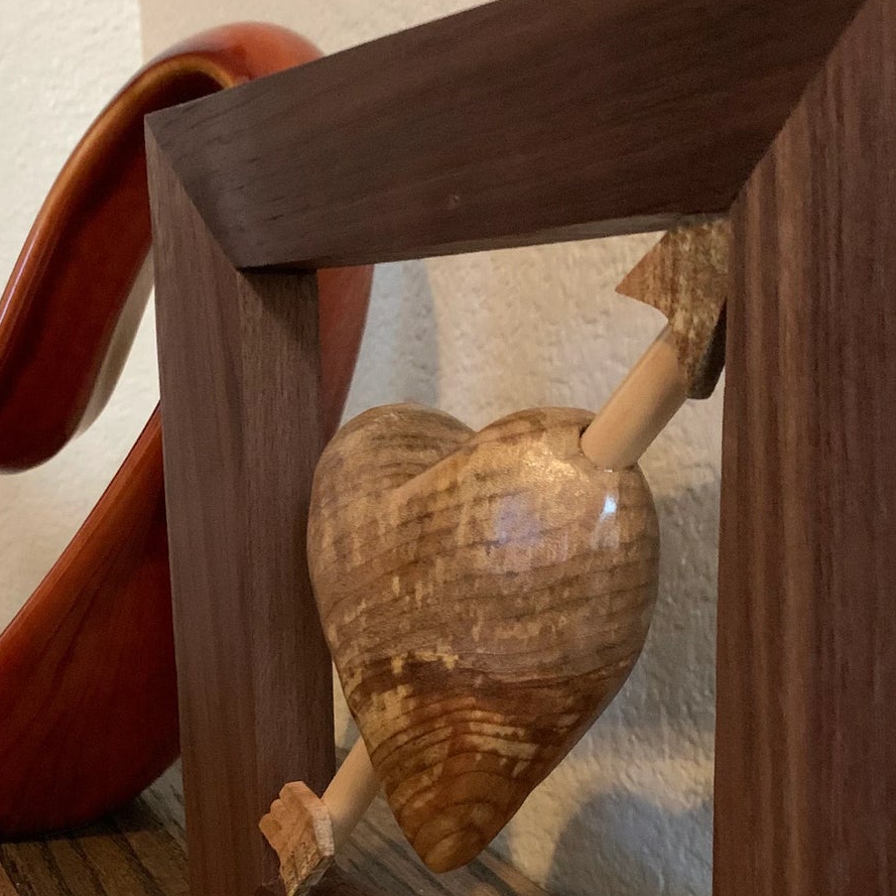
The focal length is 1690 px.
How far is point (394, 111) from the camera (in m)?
0.35
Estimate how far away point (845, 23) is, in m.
0.27
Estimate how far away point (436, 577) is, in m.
0.34
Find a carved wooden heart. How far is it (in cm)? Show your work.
Pixel: (475, 606)
Endpoints: (463, 862), (486, 427)
Apparent size = √((486 − 463)² + (862 − 427)²) = 436 px
True size ≈ 8.8 cm
Distance from the camera = focal length × true size / apparent size = 1690 × 8.8 / 436 = 34.1 cm
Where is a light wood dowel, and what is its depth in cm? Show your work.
Pixel: (605, 442)
Endpoints: (284, 886), (727, 227)
Apparent size = √((727 − 284)² + (886 − 227)²) = 794 px
True size ≈ 15.0 cm
Distance from the camera = focal length × true size / apparent size = 1690 × 15.0 / 794 = 31.9 cm
